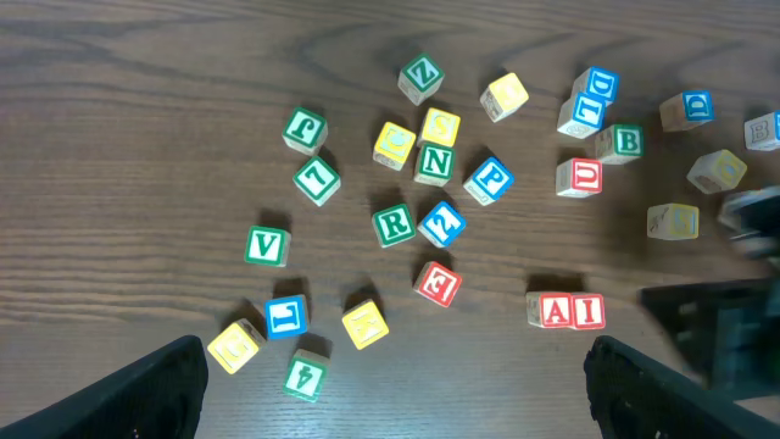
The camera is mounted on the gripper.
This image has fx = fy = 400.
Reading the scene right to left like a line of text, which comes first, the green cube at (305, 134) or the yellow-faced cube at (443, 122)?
The yellow-faced cube.
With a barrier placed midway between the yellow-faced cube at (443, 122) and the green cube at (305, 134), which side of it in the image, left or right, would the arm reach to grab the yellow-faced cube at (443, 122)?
Right.
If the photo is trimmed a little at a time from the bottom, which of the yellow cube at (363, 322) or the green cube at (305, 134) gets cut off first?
The yellow cube.
